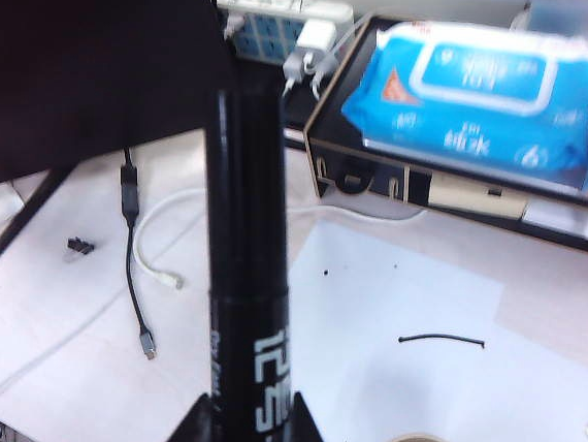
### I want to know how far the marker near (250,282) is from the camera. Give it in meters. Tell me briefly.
The camera is 0.084 meters from the marker near (250,282).

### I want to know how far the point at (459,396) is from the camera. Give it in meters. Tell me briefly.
The camera is 0.427 meters from the point at (459,396).

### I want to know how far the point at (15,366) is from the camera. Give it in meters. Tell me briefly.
The camera is 0.515 meters from the point at (15,366).

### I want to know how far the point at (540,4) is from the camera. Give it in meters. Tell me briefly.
The camera is 0.431 meters from the point at (540,4).

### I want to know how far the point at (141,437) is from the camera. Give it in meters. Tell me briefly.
The camera is 0.453 meters from the point at (141,437).

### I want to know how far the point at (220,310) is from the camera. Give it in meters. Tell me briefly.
The camera is 0.085 meters from the point at (220,310).

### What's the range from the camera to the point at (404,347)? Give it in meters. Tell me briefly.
It's 0.458 meters away.

